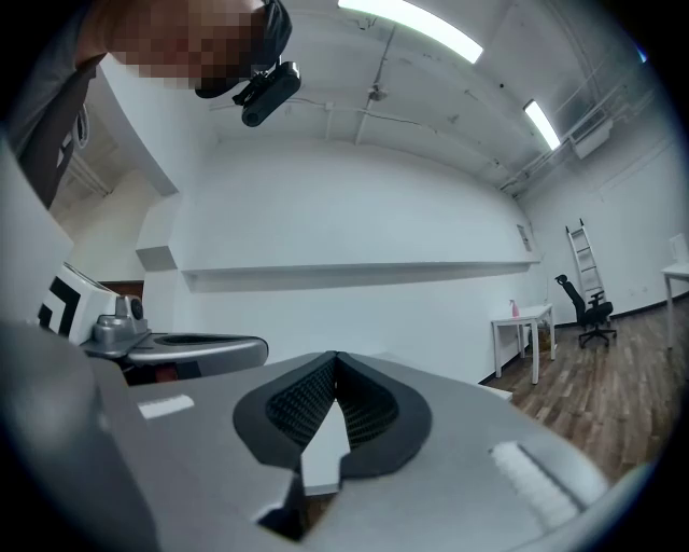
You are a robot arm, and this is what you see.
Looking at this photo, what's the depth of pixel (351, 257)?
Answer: Around 131.6 cm
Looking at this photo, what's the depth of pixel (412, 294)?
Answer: Around 152.5 cm
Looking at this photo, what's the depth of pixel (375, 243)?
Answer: Around 140.0 cm
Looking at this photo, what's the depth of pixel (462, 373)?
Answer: Around 140.8 cm
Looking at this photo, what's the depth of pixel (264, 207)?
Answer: Around 127.9 cm
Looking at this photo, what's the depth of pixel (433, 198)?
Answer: Around 175.5 cm
